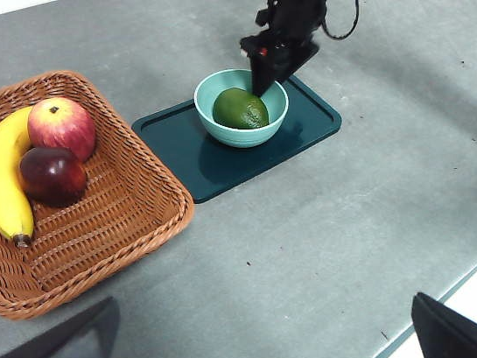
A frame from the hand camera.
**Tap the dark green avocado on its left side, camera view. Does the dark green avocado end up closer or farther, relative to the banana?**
farther

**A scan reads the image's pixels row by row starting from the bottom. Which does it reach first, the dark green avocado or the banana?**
the banana

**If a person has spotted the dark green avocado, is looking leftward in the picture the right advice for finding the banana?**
yes

